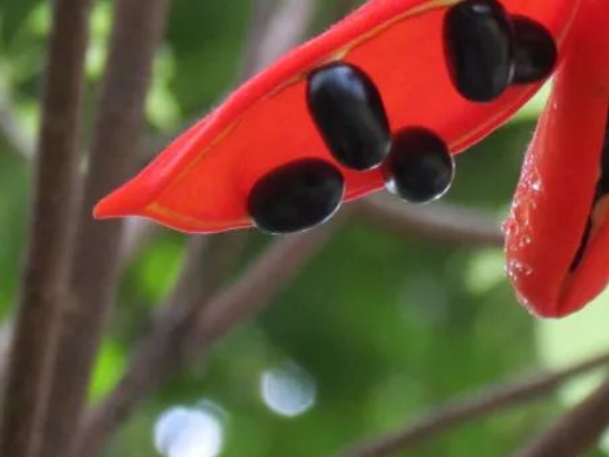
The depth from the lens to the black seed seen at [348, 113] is 405 millimetres.
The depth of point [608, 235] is 425 millimetres.
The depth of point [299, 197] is 413 millimetres.
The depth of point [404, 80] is 421 millimetres.
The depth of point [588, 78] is 419 millimetres.
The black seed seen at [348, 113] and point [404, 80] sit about 17 millimetres from each other.
